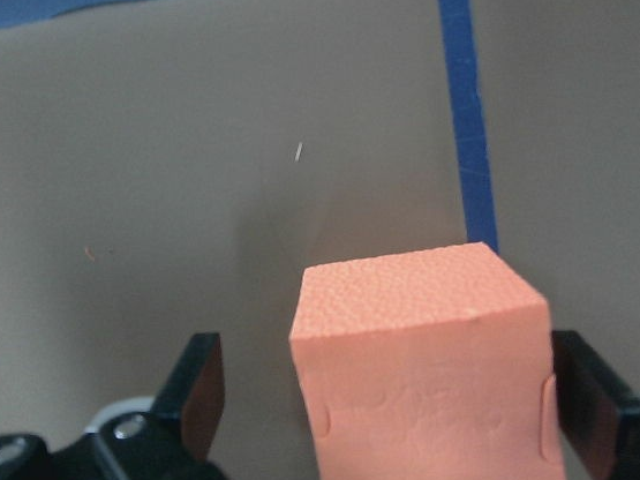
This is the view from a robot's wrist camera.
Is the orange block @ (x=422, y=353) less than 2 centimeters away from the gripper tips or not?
no
